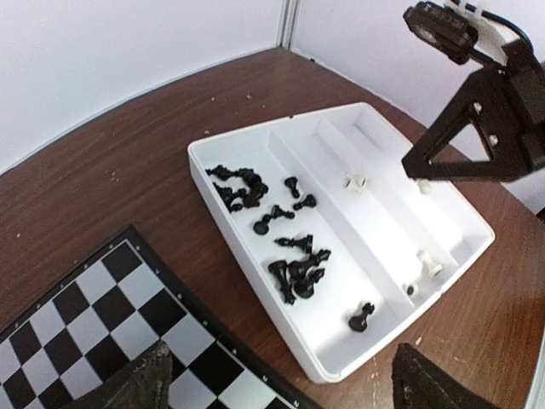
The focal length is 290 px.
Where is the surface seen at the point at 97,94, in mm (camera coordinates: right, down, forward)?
(-291, -189, 367)

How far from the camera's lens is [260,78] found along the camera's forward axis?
0.482 metres

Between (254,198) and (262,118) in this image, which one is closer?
(254,198)

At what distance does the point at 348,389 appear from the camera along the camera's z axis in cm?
20.9

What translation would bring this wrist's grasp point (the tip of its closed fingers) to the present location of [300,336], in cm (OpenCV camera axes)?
(1.3, 3.6, 10.1)

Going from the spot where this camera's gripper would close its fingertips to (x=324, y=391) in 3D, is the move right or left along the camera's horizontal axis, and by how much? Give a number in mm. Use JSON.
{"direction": "right", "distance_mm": 36}

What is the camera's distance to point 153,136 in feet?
1.169

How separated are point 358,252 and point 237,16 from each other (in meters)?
0.507

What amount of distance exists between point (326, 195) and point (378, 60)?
41.2cm

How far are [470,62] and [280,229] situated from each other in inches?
17.85

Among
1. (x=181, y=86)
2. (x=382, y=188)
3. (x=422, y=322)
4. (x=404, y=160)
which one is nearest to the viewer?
(x=404, y=160)

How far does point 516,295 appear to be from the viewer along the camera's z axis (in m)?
0.283

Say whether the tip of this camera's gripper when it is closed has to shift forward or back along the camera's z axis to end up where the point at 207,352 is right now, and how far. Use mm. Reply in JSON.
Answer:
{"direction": "forward", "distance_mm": 107}

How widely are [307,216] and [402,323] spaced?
5.82 inches

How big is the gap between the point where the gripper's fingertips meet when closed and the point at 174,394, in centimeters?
14.2

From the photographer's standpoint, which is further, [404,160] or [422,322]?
[422,322]

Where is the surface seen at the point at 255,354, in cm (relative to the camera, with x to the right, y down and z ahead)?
(-1.9, 11.1, 20.6)

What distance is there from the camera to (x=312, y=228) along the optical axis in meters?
0.298

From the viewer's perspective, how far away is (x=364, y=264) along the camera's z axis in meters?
0.271

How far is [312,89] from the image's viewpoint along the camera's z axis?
47.9 centimetres

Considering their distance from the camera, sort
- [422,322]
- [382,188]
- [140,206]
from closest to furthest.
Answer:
[422,322] < [140,206] < [382,188]

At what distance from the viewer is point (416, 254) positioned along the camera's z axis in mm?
297

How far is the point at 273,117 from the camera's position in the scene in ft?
1.354

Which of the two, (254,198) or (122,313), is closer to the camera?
(122,313)

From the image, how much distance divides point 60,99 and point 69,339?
34.5 cm

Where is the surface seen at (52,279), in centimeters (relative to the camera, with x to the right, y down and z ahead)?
(-23.0, 6.7, 22.2)

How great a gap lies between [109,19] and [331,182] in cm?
40.1
